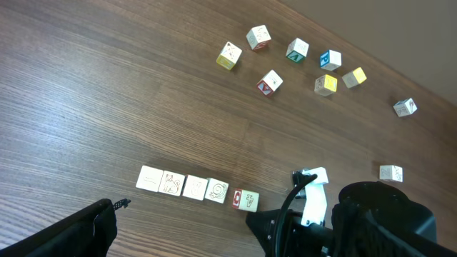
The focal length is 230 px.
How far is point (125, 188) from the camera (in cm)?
32.7
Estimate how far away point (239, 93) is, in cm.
41.6
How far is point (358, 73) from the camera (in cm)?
48.7
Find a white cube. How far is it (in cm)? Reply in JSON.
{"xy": [405, 107], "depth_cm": 52.8}
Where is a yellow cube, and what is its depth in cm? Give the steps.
Pixel: (325, 82)
Edges: (315, 81), (336, 89)
Size in pixels = sqrt((336 - 315)**2 + (89 - 81)**2) = 22 px
Actual size ~ 4.3 cm
Depth = focal length * actual size / size in pixels = 230 * 4.3 / 22 = 45.0 cm
